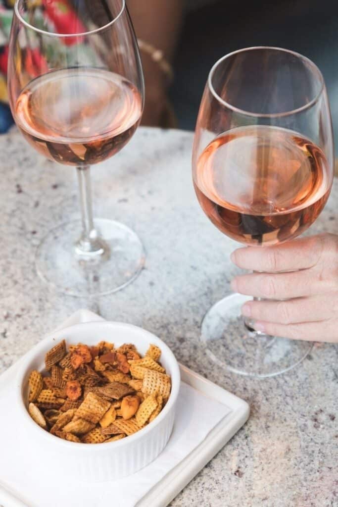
What depth does the camera see the wine glass stem at (86, 216) at?
Answer: about 873 millimetres
Where along the depth axis is the chex mix at (98, 391), counting from the camera?
Answer: about 704 millimetres
Hey, which is nearer the camera, the white ramekin at (108, 451) or the wine glass base at (247, 342)?
Answer: the white ramekin
How far from the camera would you say point (234, 127) is?
Answer: about 692 millimetres
Is the separation between point (303, 378) and the camera under 400 millimetres?
Answer: no
How far off is the chex mix at (98, 391) from the wine glass base at (247, 342)?
Answer: about 143 millimetres
Note to self: check how much farther point (139, 280) is from the camera than the second wine glass at (261, 178).
Answer: about 148 millimetres
